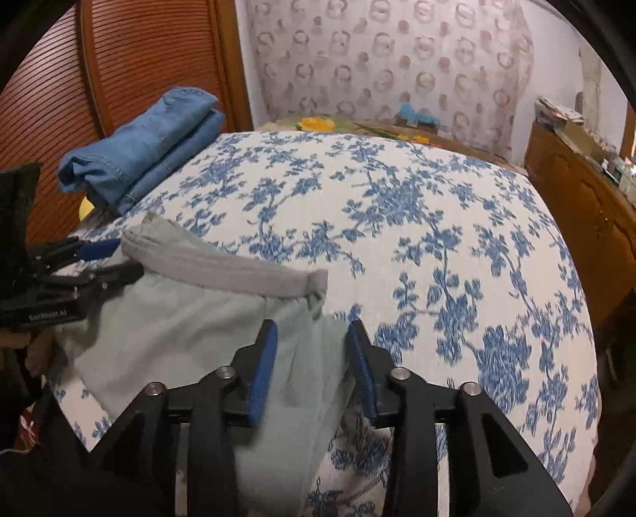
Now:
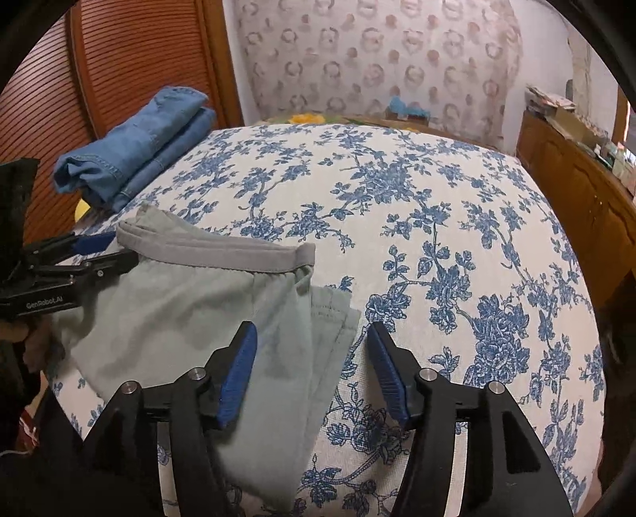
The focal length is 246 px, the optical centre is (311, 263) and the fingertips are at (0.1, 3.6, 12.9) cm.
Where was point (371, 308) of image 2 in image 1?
[379, 337]
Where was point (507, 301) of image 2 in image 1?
[512, 332]
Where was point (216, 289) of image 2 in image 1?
[225, 312]
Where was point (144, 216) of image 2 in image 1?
[149, 224]
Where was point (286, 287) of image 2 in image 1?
[298, 313]
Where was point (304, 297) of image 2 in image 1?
[315, 324]
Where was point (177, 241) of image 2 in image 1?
[184, 257]
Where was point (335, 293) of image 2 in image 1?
[346, 322]
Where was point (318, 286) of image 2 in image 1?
[329, 314]
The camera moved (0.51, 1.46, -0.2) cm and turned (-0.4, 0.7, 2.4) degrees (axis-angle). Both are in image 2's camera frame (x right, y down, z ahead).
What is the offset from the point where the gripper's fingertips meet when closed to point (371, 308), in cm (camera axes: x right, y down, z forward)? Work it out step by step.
Same point in image 1: (379, 337)
Lens distortion: too large to triangulate
Depth by eye ~ 13.5 cm
Right of the camera = (x - centre x) * depth / focal length = (371 - 311) * 13.5 / 246 = 3.3 cm
Down from the camera = (y - centre y) * depth / focal length = (308 - 263) * 13.5 / 246 = 2.5 cm
From the fingertips = (right, down, depth) - fingertips = (3.3, 2.5, 13.5) - (0.1, 3.6, 12.9) = (3.2, -1.1, 0.6) cm
Between the fingers? maybe
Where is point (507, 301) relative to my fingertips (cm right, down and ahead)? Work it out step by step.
Same point in image 1: (512, 332)
Lens distortion: too large to triangulate
Depth by eye ~ 12.3 cm
Right of the camera ~ 13.0 cm
Down from the camera ~ 2.5 cm
From the fingertips = (right, down, depth) - fingertips = (13.0, 2.5, 12.3) - (0.1, 3.6, 12.9) = (12.9, -1.1, -0.6) cm
Between the fingers? no
